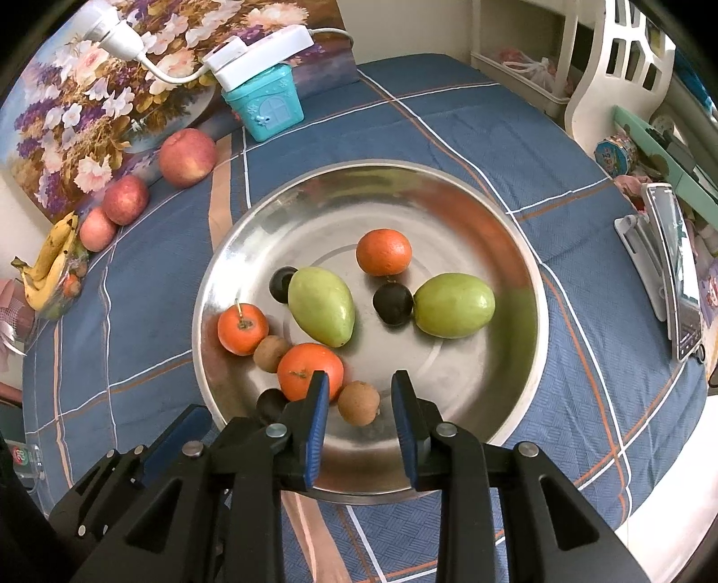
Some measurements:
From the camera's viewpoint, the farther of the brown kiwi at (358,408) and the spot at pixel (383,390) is the spot at pixel (383,390).
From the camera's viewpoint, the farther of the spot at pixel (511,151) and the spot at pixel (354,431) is the spot at pixel (511,151).
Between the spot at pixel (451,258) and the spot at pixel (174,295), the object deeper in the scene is the spot at pixel (174,295).
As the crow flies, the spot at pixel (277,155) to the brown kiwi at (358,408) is 26.8 cm.
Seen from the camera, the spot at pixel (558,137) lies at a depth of 22.2 cm.
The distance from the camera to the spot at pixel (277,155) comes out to 26.2 cm.
